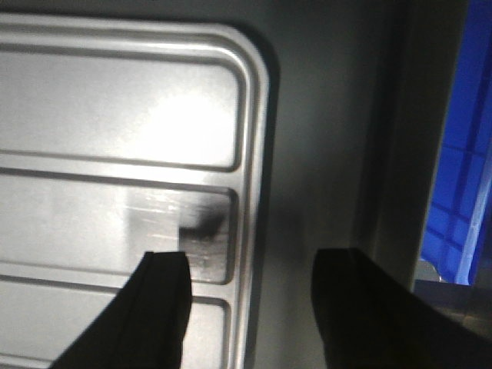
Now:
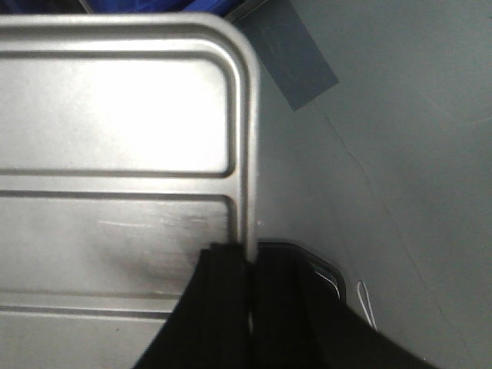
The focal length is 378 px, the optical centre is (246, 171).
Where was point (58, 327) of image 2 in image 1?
[58, 298]
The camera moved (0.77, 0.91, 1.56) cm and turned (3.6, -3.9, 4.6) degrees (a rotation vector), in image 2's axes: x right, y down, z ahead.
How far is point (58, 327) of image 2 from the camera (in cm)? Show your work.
Same point in image 1: (58, 298)
Lens distortion: small
Without the rotation = (58, 298) rotated by (-3.6, 3.9, -4.6) degrees = (96, 334)
Disparity in x = 96 − 58 = 38 px
Pixels from centre = 96 − 246 = -150 px
Depth = (focal length × move right − pixels from centre × move ahead) ÷ disparity = (378 × 0.77 − (-150) × 1.56) ÷ 38 = (291.06 − (-234)) ÷ 38 = 525.06 ÷ 38 = 13.8 cm
